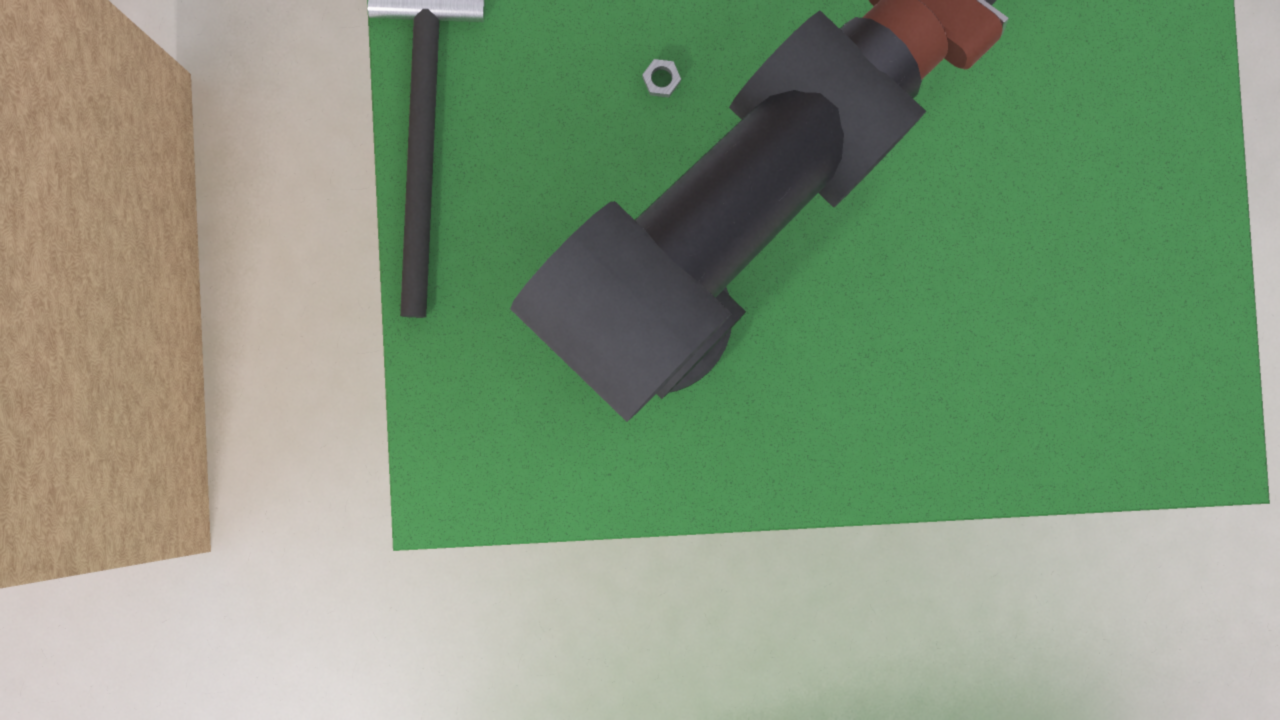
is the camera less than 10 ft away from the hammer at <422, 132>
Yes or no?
Yes.
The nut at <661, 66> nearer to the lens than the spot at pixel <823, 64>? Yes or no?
No.
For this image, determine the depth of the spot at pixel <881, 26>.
5.5 ft.
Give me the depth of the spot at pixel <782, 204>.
5.2 ft.
